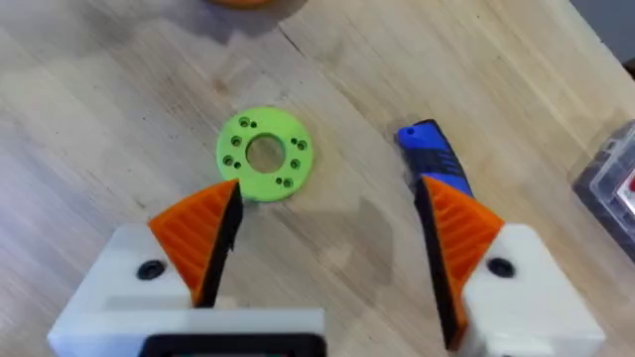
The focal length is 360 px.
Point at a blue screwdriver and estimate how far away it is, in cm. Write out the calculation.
Location: (435, 158)
Edge pixels: (413, 173), (454, 154)
Apparent size = sqrt((454 - 413)**2 + (173 - 154)**2) = 45 px
True size ~ 4.4 cm
Distance = focal length * true size / apparent size = 360 * 4.4 / 45 = 35.2 cm
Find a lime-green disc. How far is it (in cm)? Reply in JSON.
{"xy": [264, 157], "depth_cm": 35.0}
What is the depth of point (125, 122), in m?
0.327
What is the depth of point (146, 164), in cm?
32.8
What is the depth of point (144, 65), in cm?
33.5
